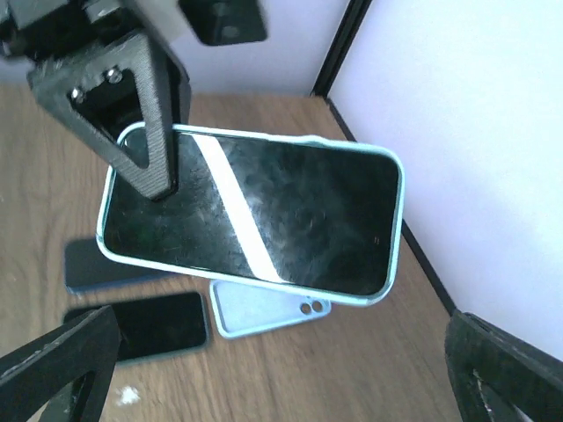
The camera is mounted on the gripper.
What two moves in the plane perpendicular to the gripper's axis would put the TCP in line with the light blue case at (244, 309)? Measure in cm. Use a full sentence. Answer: It's 4.8 centimeters to the left and 21.8 centimeters down in the gripper's frame.
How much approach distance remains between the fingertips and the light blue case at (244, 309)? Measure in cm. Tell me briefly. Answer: Around 25.9 centimeters to go.
